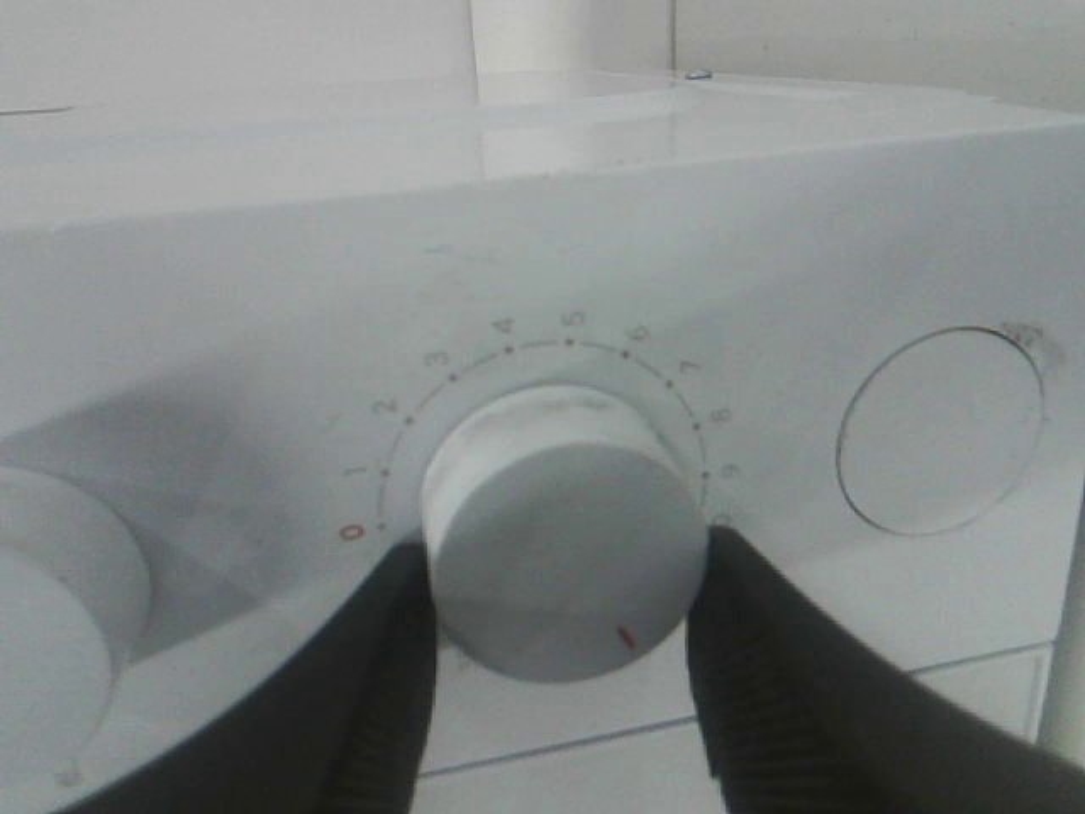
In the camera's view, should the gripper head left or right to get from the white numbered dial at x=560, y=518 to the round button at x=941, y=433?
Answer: right
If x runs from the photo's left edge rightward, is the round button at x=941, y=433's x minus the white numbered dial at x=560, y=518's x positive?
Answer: yes
